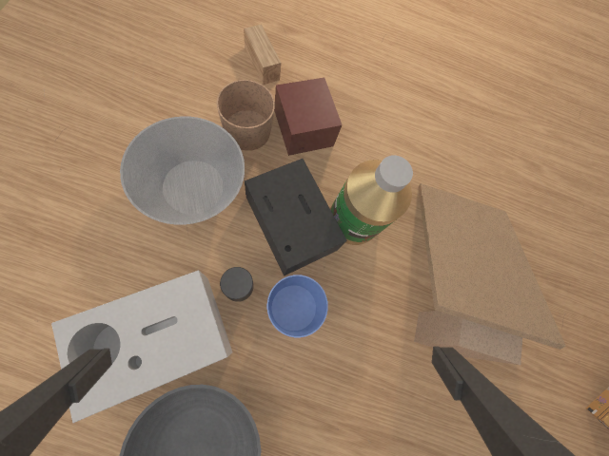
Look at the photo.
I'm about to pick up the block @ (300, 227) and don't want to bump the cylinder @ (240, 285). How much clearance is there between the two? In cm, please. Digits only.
3.5
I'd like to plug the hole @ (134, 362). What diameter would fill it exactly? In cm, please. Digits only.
1.1
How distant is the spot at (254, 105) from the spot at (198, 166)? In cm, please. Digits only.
10.9
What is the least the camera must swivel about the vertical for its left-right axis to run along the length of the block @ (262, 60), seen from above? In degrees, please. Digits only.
65
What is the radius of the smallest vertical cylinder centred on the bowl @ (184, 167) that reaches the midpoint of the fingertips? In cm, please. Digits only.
19.3
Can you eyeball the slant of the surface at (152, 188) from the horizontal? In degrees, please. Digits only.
61
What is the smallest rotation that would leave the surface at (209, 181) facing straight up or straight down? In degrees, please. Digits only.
0
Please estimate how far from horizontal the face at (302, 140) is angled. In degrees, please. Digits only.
90
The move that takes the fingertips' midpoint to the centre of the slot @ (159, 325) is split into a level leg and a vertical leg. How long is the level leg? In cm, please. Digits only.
9.5
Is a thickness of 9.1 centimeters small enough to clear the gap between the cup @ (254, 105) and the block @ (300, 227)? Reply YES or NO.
NO.
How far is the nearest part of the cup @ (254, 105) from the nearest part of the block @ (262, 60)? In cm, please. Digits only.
4.4
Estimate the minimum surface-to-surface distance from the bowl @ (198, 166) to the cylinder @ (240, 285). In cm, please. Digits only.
5.6
